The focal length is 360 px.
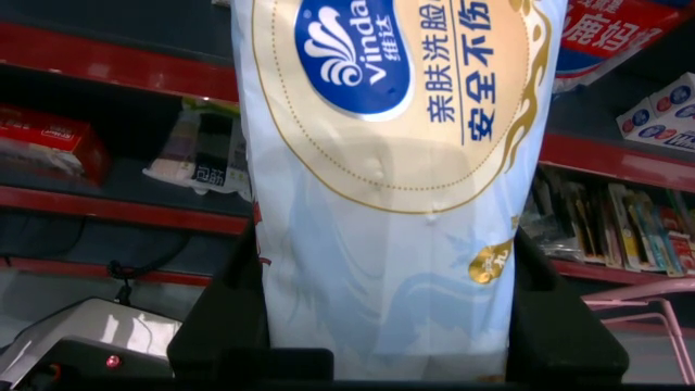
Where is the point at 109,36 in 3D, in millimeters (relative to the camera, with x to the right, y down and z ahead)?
(-233, -160, 346)

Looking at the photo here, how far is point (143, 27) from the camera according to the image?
0.361 meters

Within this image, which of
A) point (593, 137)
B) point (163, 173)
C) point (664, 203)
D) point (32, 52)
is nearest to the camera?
point (32, 52)

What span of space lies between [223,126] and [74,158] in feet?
0.859

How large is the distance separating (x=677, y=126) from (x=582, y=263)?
0.534 meters

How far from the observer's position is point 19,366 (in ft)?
2.514

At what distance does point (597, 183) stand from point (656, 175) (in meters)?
0.577

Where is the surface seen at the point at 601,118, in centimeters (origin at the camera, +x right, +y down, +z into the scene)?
(33.2, -10.4, 45.7)

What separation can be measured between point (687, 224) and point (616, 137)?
0.860 meters

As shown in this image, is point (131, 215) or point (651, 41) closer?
point (651, 41)

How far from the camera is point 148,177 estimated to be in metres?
0.720

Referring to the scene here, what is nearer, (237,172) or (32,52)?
(32,52)

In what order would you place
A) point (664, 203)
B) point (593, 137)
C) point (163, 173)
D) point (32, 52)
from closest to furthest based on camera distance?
point (32, 52) < point (593, 137) < point (163, 173) < point (664, 203)

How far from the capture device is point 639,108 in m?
0.434

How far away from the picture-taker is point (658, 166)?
468 mm

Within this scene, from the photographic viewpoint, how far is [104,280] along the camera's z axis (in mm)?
991

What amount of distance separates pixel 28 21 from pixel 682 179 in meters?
0.787

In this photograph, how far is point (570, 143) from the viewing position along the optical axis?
441mm

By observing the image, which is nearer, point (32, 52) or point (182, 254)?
point (32, 52)

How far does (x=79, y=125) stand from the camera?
609 millimetres

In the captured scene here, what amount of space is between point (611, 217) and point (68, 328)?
136.5 centimetres

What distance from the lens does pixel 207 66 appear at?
35.8 centimetres

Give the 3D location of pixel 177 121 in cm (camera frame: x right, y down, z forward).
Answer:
(-36.1, -16.7, 76.1)
